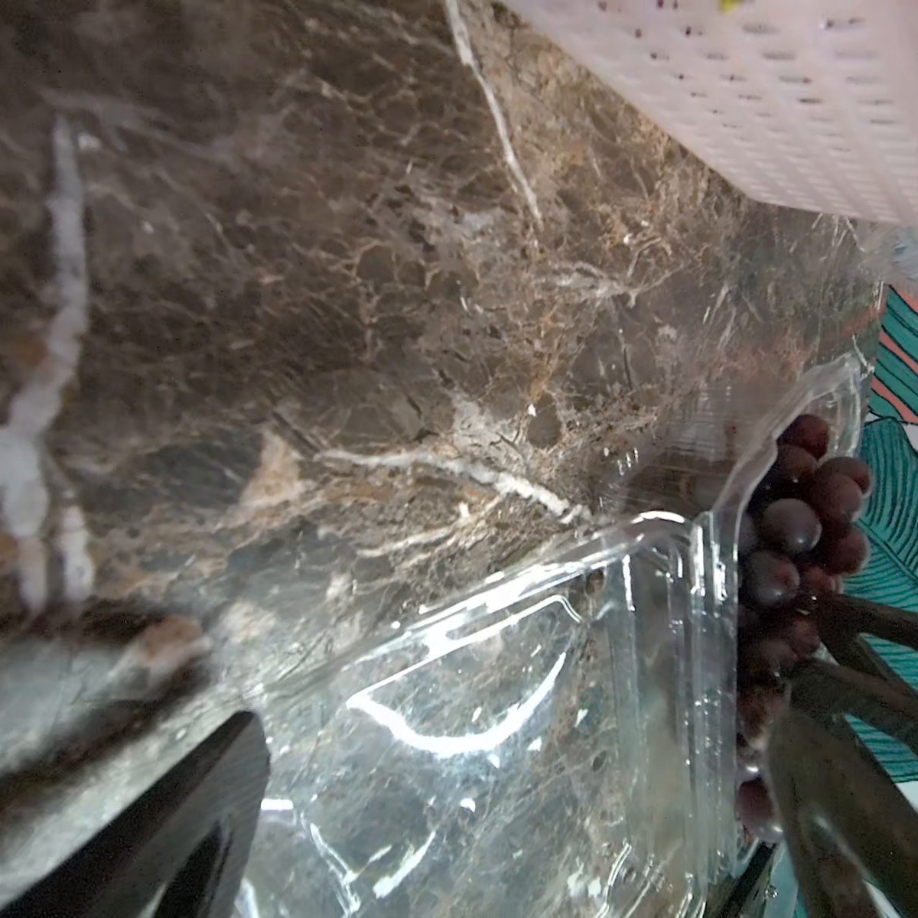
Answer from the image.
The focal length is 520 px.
the container @ [505, 773] approach depth from fingertips	0.05 m
up-down alignment to the container @ [505, 773], tool frame	0.09 m down
